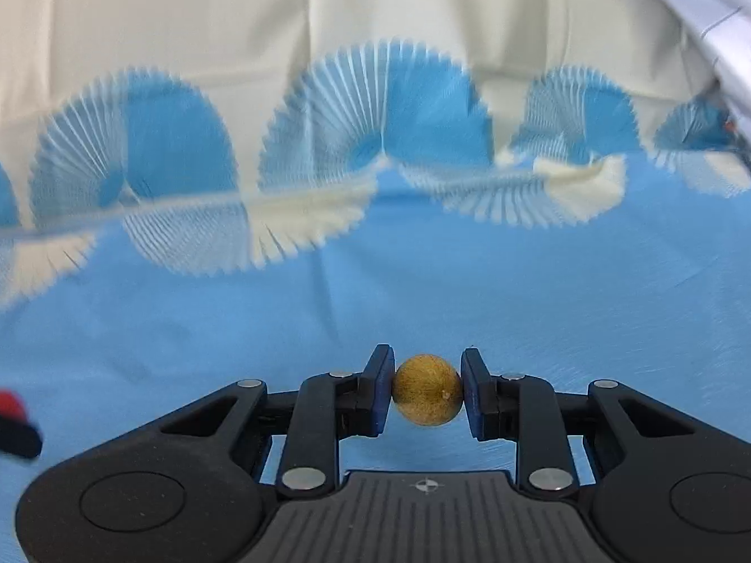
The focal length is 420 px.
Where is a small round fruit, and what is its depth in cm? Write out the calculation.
Position in the image: (427, 389)
Endpoints: (427, 354), (427, 426)
Size in pixels = 426 − 354 = 72 px
True size ≈ 2.3 cm
Distance = focal length × true size ÷ size in pixels = 420 × 2.3 ÷ 72 = 13.4 cm
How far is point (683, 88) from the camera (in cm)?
57.9
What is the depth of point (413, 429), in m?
0.192
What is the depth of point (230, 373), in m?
0.219
